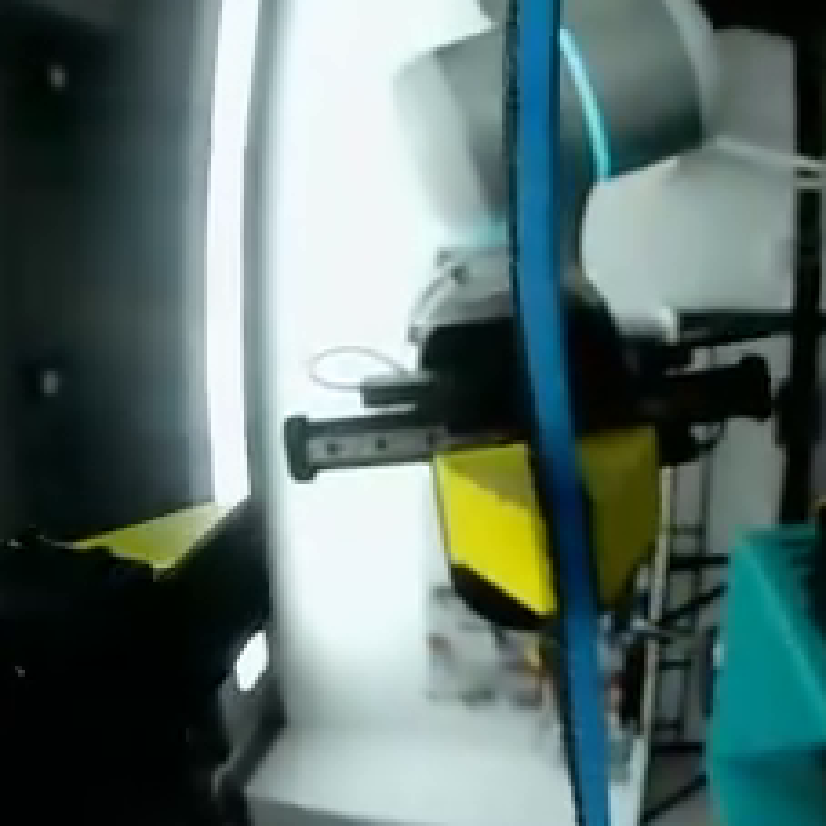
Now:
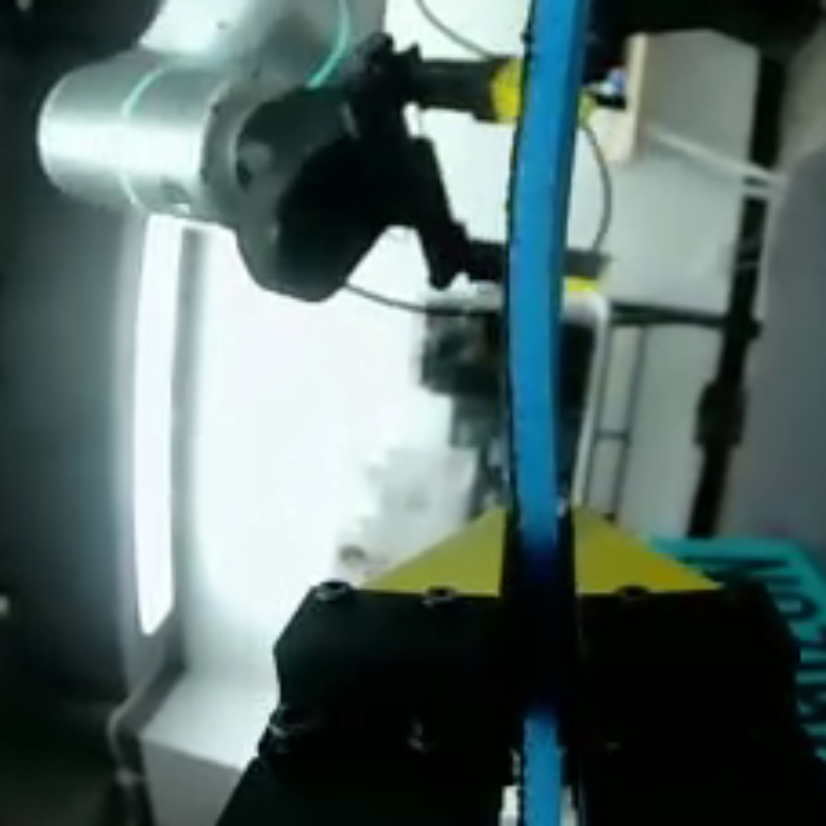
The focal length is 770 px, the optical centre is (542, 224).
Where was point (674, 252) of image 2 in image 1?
[734, 255]
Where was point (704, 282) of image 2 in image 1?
[767, 280]
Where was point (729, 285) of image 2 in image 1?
[792, 281]
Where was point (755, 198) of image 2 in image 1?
[808, 190]
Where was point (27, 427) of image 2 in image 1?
[105, 498]
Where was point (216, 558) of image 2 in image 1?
[310, 615]
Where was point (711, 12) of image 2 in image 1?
[741, 9]
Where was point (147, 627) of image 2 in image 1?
[243, 685]
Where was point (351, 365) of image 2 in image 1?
hidden
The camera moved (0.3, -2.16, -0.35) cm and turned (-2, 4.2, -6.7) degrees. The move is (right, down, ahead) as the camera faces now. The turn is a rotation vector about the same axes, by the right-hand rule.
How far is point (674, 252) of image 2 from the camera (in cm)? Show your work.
In image 1: (734, 255)
Lens distortion: small
Corrected for the turn = (734, 255) rotated by (2, -4.2, 6.7) degrees = (672, 246)
Parallax in y = 246 - 252 = -6 px, too small to triangulate
Depth ≈ 317.2 cm
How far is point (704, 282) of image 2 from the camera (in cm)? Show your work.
In image 1: (767, 280)
Lens distortion: small
Corrected for the turn = (767, 280) rotated by (2, -4.2, 6.7) degrees = (700, 274)
Parallax in y = 274 - 282 = -8 px, too small to triangulate
Depth ≈ 317.7 cm
